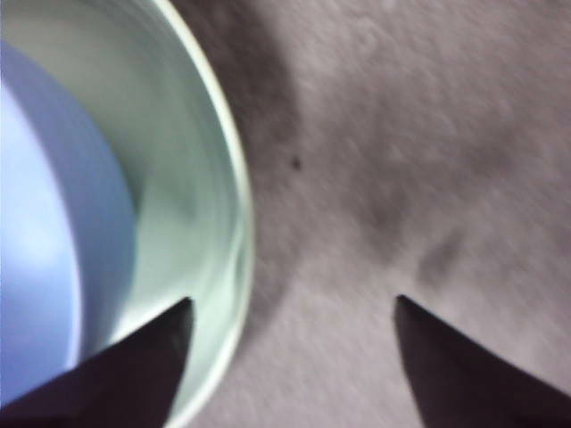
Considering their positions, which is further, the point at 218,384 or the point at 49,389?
the point at 218,384

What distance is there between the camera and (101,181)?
0.361ft

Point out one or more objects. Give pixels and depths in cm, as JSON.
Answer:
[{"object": "bowl", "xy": [36, 268], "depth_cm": 16.0}]

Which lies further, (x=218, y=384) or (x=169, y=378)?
(x=218, y=384)

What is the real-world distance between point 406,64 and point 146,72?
8.8cm

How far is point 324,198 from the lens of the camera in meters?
0.137

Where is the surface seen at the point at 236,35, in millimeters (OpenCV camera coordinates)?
(-18, -59, 133)

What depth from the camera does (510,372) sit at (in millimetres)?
79

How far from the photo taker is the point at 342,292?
0.467ft

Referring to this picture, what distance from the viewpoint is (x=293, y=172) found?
0.138 m

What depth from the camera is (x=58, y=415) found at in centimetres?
6.7

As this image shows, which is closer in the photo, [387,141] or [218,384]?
[387,141]

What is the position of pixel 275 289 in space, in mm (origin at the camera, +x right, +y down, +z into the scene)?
(-6, 28, 148)

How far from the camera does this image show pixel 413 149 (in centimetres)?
12.8

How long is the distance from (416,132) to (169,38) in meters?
0.088

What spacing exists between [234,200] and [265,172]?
0.050ft

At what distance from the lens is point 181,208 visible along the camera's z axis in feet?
0.489

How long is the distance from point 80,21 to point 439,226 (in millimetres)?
143
